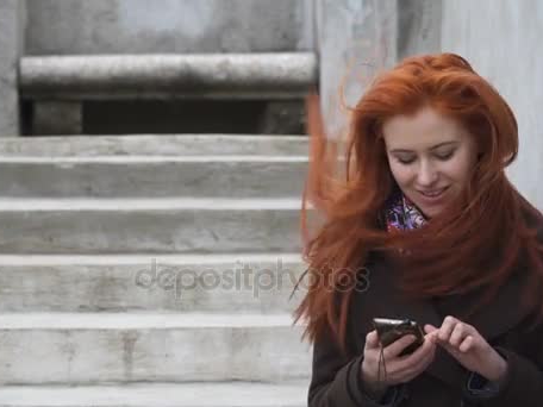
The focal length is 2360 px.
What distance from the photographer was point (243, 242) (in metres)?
8.34

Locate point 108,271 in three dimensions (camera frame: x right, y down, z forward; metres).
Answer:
(-0.53, 0.22, 7.67)

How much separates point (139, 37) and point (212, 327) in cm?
572

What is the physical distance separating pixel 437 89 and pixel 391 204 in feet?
0.99

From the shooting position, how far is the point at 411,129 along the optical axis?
340 cm

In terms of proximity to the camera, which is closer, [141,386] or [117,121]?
[141,386]

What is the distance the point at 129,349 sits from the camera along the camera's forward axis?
704 cm

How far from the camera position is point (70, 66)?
1173cm

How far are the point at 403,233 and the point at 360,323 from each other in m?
0.19

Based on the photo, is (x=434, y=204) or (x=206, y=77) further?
(x=206, y=77)

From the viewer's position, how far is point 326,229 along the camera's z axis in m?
3.68

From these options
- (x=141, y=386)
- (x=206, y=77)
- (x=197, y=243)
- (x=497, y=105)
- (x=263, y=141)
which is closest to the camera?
(x=497, y=105)

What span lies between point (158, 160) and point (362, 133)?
18.6 ft

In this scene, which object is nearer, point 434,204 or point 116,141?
point 434,204

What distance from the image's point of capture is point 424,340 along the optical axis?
3217 mm

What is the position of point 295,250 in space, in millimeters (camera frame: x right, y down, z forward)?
(85, 165, 8274)

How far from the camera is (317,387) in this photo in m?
3.67

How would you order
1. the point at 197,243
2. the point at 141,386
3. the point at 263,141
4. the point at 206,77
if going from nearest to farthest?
1. the point at 141,386
2. the point at 197,243
3. the point at 263,141
4. the point at 206,77

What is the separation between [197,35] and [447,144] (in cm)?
921

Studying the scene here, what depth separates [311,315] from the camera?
3678 millimetres

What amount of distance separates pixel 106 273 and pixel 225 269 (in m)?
0.39

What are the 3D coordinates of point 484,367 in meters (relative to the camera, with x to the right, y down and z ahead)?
(0.29, 0.23, 3.27)

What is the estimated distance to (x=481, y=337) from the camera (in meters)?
3.22
